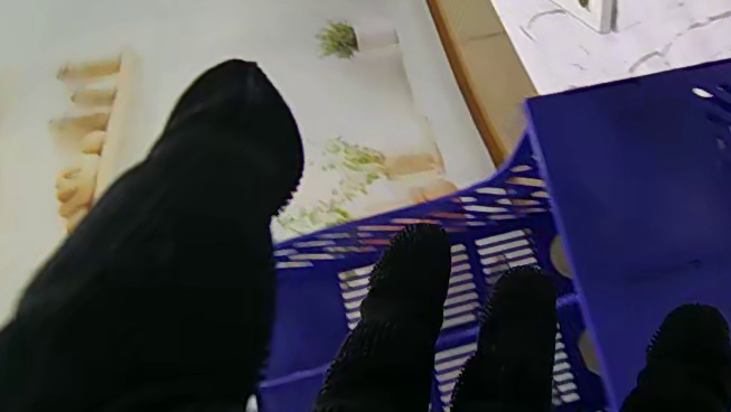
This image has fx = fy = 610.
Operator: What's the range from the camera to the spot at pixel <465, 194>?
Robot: 35.5 centimeters
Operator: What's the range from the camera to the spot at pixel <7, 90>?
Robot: 101.3 centimeters
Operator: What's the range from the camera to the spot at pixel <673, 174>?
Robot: 22.5 centimeters
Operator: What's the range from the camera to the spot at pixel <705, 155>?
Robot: 22.5 centimeters
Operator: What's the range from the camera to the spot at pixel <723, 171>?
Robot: 22.3 centimeters
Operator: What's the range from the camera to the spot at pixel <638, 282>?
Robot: 21.6 centimeters
